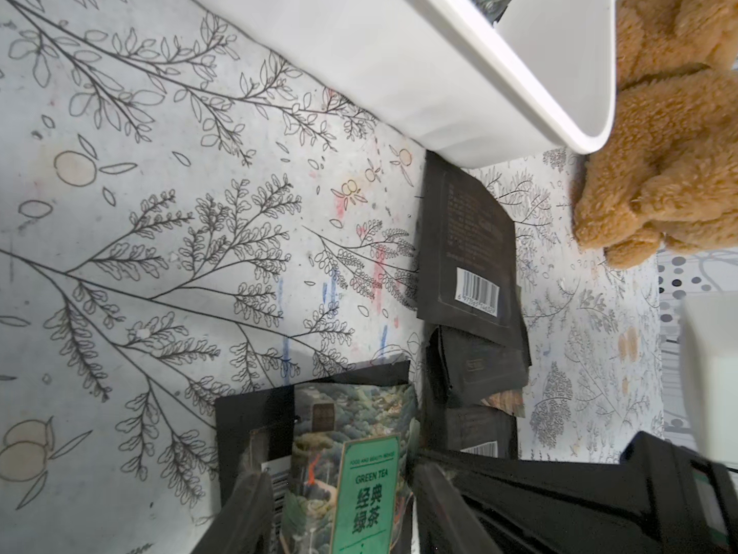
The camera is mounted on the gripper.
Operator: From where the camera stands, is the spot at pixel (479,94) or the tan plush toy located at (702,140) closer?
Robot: spot at pixel (479,94)
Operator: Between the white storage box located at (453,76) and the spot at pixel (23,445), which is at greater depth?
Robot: white storage box located at (453,76)
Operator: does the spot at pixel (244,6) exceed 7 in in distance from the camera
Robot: no
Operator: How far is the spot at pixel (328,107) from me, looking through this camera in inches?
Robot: 5.7
